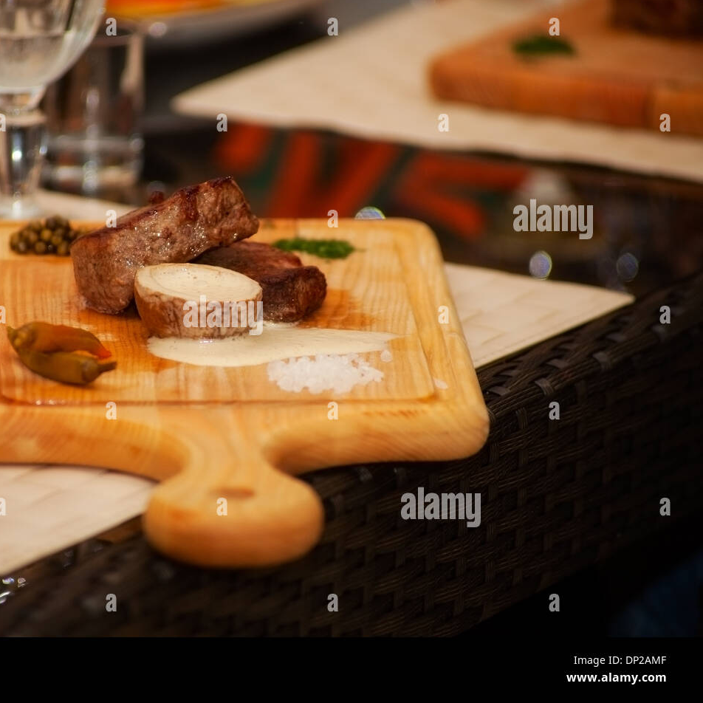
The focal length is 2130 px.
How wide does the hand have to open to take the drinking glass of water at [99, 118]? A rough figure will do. Approximately 0.07m.
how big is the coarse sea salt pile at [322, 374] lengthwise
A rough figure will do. Approximately 0.05m.
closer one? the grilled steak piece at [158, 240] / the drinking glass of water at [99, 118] The grilled steak piece.
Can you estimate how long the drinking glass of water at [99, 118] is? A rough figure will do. Approximately 0.12m.
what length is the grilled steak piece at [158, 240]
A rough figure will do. Approximately 0.09m.
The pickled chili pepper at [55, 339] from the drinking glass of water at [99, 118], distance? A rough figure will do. Approximately 0.51m.
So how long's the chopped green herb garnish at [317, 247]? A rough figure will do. Approximately 0.04m.
